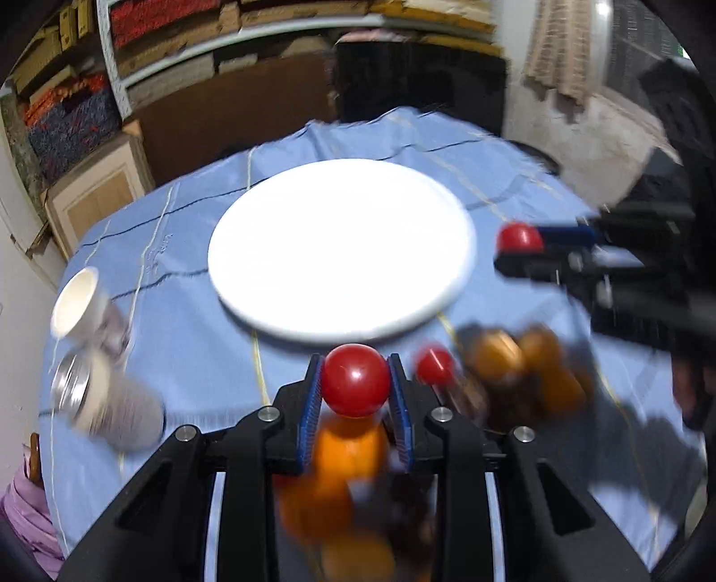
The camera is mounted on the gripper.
The point at <193, 220> sits 33.2cm from the camera.
Looking at the point at <491, 87> and the point at <359, 379>, the camera sits closer to the point at <359, 379>.
As far as I can tell, the point at <177, 166> is 90.6cm from the camera.
Along the camera's viewing axis, the point at <349, 515> is 12.2cm out.
Measured from the camera, the point at <419, 69> is 169.1cm away.
The 3D distance between the point at <349, 515> and the point at <228, 389> comes to 13.0cm.
From the viewpoint of this photo, the point at <228, 389> is 19.1cm away.
